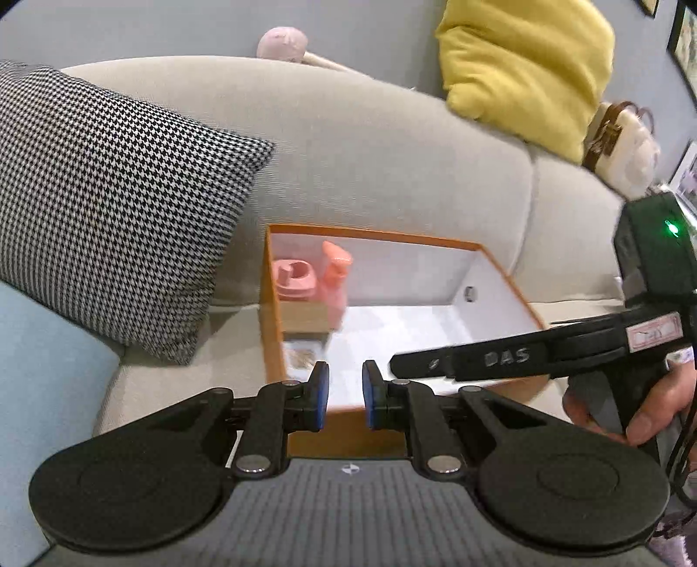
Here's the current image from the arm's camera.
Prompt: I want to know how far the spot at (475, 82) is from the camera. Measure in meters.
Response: The spot at (475, 82) sits about 0.408 meters away.

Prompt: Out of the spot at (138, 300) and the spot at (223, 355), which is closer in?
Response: The spot at (138, 300), I think.

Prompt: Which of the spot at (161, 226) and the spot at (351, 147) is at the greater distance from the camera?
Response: It's the spot at (351, 147).

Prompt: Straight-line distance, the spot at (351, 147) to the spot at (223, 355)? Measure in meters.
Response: I get 0.287 meters.

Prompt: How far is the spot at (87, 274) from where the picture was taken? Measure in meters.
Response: Close to 0.241 meters.

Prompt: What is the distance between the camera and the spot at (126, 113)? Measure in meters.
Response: Depth: 0.217 meters.

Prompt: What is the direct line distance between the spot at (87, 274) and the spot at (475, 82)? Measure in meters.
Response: The distance is about 0.580 meters.

